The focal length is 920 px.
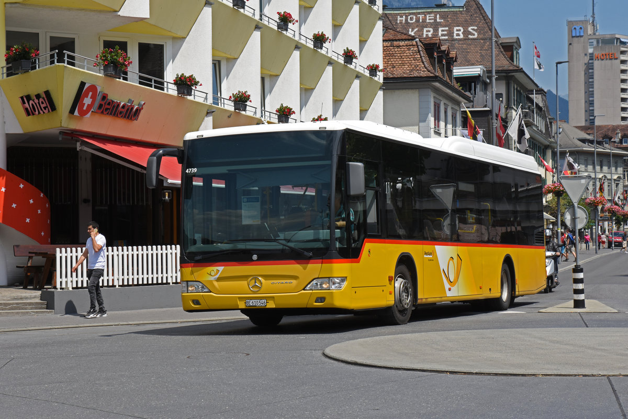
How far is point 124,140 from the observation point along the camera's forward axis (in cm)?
2356

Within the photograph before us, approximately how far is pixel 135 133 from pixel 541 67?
1530 inches

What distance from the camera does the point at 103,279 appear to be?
65.4ft

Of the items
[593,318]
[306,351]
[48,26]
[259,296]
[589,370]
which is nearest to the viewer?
[589,370]

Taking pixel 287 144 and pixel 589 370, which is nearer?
pixel 589 370

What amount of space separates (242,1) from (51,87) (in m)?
9.03

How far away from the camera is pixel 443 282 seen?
15.8 meters

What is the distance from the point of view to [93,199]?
26109 millimetres

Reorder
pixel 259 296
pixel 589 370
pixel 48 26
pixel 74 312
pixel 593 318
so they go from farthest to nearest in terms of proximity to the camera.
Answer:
pixel 48 26, pixel 74 312, pixel 593 318, pixel 259 296, pixel 589 370

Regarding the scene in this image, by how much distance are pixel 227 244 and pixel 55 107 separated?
32.2 feet

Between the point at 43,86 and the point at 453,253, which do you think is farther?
the point at 43,86

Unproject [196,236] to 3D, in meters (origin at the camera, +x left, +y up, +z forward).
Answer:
(1.68, -0.39, 13.15)

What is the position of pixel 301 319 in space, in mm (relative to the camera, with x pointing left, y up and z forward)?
(230, -2061, 17188)

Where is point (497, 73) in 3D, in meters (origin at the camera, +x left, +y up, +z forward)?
(-14.59, 10.81, 72.88)

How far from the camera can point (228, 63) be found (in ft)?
94.6

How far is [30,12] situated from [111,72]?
236 centimetres

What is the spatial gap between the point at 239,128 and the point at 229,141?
334mm

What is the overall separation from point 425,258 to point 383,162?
205 cm

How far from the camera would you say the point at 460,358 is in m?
9.67

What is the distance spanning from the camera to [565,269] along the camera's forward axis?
4078cm

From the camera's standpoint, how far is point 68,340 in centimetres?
1320

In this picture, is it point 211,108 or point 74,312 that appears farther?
point 211,108

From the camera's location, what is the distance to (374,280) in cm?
1345
